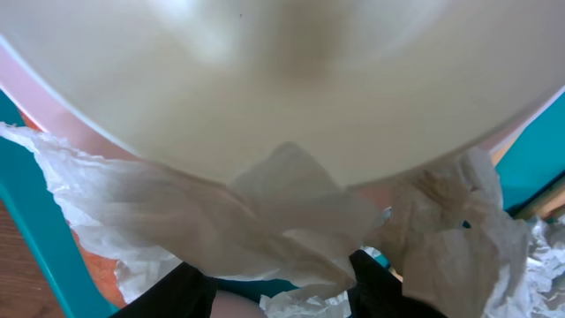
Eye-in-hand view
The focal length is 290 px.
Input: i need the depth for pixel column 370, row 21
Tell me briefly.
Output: Depth: 8.6 centimeters.
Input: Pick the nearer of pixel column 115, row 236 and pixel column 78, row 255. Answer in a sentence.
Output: Pixel column 115, row 236 is closer.
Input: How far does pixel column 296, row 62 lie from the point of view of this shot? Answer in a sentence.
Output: That's 9.3 centimeters.
